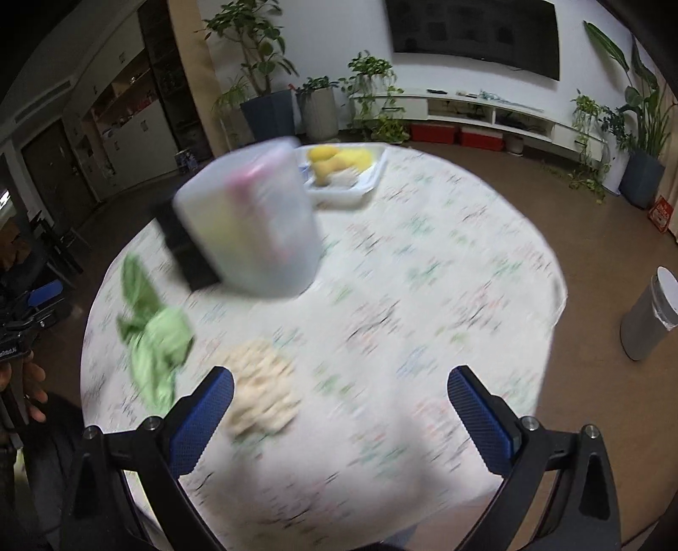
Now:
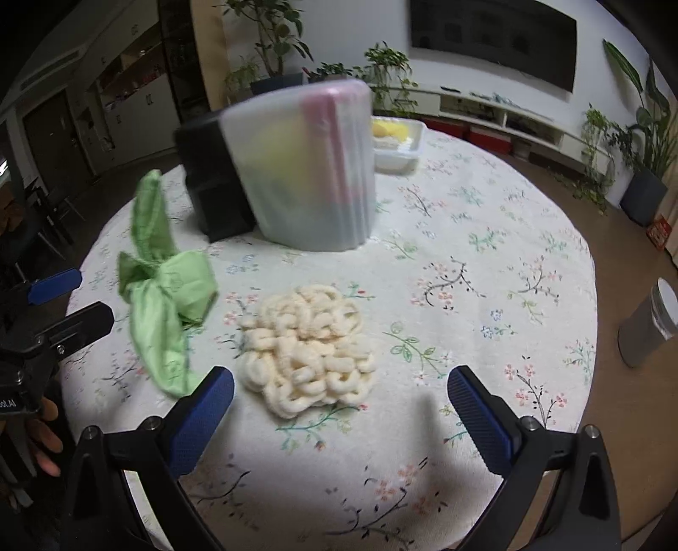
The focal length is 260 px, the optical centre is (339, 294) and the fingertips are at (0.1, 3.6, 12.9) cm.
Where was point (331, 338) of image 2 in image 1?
[259, 382]
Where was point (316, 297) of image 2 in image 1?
[248, 351]
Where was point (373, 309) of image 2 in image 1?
[303, 353]
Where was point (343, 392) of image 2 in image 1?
[265, 421]
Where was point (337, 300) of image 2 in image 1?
[266, 352]
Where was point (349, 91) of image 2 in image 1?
[267, 165]
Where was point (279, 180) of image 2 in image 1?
[228, 248]
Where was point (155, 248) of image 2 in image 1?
[143, 306]
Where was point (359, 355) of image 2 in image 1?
[281, 394]
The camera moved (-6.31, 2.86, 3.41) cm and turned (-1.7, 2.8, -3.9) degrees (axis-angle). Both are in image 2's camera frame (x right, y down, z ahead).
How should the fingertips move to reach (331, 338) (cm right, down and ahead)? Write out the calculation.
In image 1: (259, 382)
Lens distortion: too large to triangulate
Depth ≈ 13.0 cm
Right of the camera = (x - centre x) · depth / focal length = (331 - 339) · 13.0 / 260 = -0.4 cm
Down from the camera = (y - centre y) · depth / focal length = (338 - 294) · 13.0 / 260 = 2.2 cm
From the fingertips = (right, down, depth) - fingertips = (-0.4, 2.2, 13.0) - (0.1, 3.6, 12.9) = (-0.5, -1.4, 0.1) cm
Between the fingers? maybe
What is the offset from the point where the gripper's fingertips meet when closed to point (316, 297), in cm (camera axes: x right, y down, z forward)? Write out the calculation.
In image 1: (248, 351)
Lens distortion: too large to triangulate
Depth ≈ 14.4 cm
Right of the camera = (x - centre x) · depth / focal length = (316 - 339) · 14.4 / 260 = -1.3 cm
Down from the camera = (y - centre y) · depth / focal length = (297 - 294) · 14.4 / 260 = 0.2 cm
From the fingertips = (right, down, depth) - fingertips = (-1.3, 0.2, 14.4) - (0.1, 3.6, 12.9) = (-1.4, -3.4, 1.5) cm
Between the fingers? no
